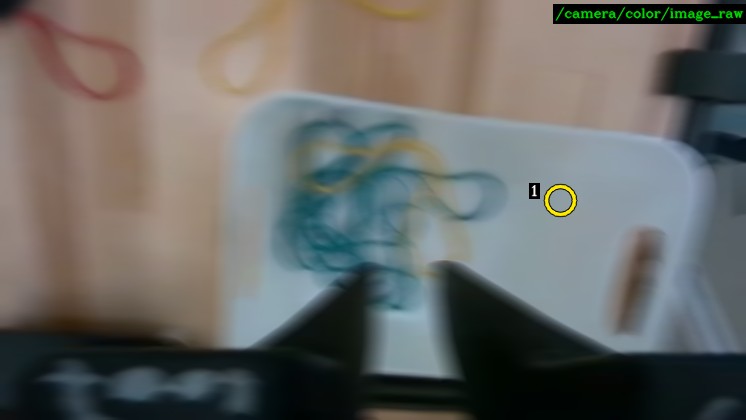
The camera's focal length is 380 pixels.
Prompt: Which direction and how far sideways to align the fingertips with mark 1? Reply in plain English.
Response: Relative to the jaws, the side-to-side position of mark 1 is 10.6 cm to the right.

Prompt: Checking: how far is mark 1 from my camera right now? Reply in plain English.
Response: The depth at mark 1 is 23.8 cm.

